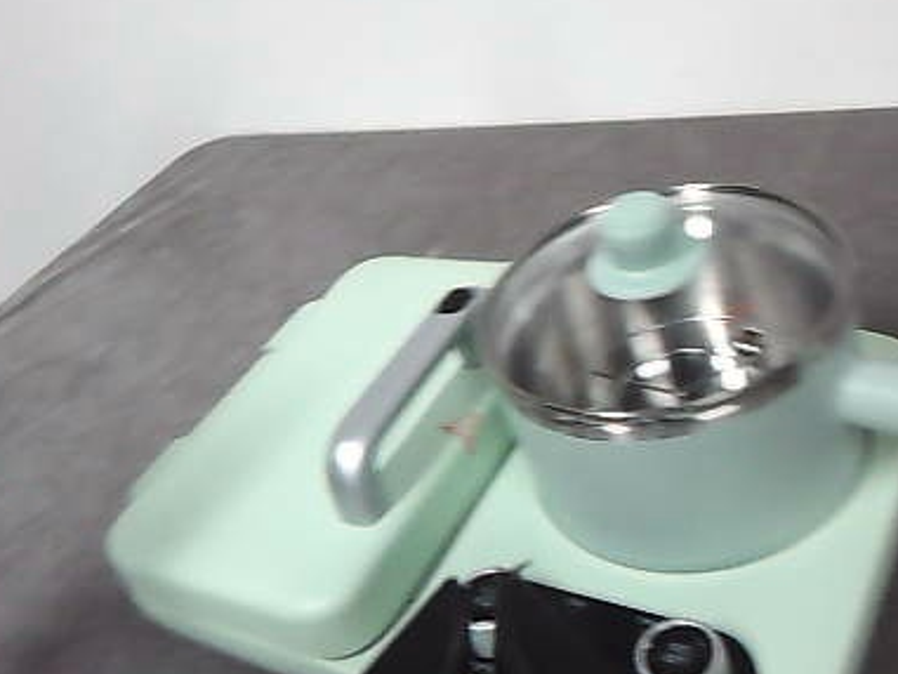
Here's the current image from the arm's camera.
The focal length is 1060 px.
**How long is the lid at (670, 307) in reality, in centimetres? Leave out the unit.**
15.4

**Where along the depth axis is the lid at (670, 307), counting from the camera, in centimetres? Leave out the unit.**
43.0

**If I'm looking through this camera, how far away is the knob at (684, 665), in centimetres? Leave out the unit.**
39.5

